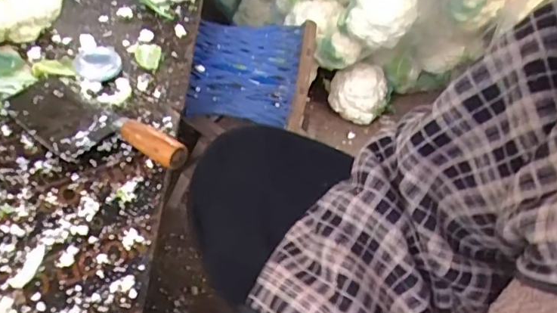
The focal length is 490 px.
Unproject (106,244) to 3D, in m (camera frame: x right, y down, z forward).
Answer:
(-0.176, 0.090, 0.503)

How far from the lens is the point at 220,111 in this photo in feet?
2.770

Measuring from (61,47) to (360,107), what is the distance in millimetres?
695

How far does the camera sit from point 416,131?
11.25 inches

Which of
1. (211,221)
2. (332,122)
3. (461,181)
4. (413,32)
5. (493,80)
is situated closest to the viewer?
(493,80)

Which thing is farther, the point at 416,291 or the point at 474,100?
the point at 416,291

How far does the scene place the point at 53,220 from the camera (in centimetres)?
52.7

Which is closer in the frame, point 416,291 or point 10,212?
point 416,291

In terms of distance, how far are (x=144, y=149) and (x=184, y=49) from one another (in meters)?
0.287

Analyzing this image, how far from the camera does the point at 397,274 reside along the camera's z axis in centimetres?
31.0

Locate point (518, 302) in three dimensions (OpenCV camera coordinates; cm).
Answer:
(11.1, 6.8, 22.6)

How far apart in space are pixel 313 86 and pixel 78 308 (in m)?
1.048

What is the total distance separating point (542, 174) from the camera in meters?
0.207

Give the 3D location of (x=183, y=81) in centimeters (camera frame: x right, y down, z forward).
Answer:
(-14.4, -11.3, 73.6)

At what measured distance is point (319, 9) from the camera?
1179 millimetres

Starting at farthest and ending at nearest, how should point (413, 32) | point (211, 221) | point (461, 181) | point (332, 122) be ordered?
point (332, 122) → point (413, 32) → point (211, 221) → point (461, 181)

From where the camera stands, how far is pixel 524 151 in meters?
0.240

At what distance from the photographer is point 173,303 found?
87.4 centimetres

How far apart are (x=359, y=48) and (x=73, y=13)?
600mm

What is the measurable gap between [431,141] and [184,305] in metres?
0.695

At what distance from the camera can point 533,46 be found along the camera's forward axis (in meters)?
0.236

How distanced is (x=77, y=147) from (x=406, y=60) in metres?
0.878

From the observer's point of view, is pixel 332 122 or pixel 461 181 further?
pixel 332 122
